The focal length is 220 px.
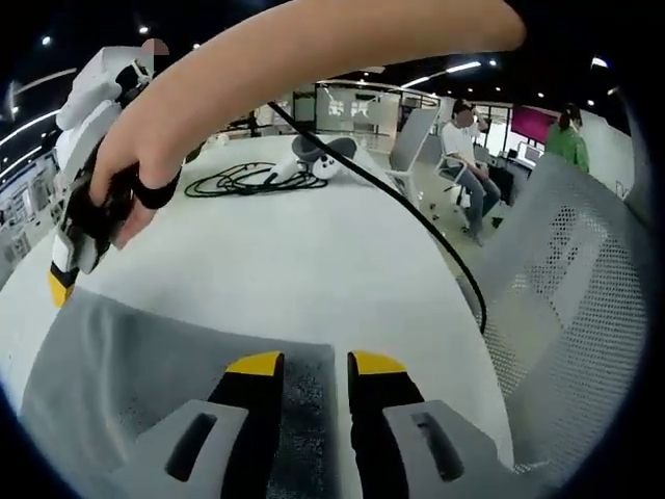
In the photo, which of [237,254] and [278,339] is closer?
[278,339]

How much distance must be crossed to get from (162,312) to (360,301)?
17.6 cm

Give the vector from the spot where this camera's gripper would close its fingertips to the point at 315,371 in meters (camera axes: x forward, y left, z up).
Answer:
(0.002, 0.003, -0.024)

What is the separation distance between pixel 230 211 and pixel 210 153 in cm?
79.7

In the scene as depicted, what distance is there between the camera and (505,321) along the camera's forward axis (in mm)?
135

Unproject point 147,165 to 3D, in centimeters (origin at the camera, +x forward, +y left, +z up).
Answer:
(9.1, 10.5, 5.2)

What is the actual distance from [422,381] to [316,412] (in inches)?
2.82

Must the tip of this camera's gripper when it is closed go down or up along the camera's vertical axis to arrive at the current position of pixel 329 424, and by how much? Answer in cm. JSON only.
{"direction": "down", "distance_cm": 4.6}

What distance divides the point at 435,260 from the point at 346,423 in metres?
0.196

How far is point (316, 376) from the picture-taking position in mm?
124

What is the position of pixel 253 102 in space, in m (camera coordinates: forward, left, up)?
(0.084, 0.034, 0.073)

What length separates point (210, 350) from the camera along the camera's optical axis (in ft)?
0.430

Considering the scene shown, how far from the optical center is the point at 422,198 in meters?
2.694

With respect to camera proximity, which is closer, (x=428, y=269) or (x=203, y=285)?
(x=203, y=285)

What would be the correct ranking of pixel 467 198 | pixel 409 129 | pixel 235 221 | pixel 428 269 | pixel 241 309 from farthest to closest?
pixel 467 198 > pixel 409 129 > pixel 235 221 > pixel 428 269 > pixel 241 309

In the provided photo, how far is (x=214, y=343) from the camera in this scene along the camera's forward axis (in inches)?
5.38

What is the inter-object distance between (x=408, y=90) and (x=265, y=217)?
6.223 metres

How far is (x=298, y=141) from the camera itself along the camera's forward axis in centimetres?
51.0

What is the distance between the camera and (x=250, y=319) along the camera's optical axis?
159 mm

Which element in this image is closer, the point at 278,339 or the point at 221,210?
the point at 278,339

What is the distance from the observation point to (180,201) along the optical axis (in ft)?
1.208

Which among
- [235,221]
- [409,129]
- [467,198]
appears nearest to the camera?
[235,221]

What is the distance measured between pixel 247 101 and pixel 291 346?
15.0 centimetres

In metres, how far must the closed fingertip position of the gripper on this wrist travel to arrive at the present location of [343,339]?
0.031

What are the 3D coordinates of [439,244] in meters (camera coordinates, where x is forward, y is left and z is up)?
(1.787, -1.020, 0.080)

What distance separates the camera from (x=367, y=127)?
4769 millimetres

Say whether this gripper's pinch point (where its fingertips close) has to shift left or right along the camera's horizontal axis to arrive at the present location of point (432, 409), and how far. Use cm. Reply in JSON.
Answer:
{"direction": "right", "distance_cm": 3.9}
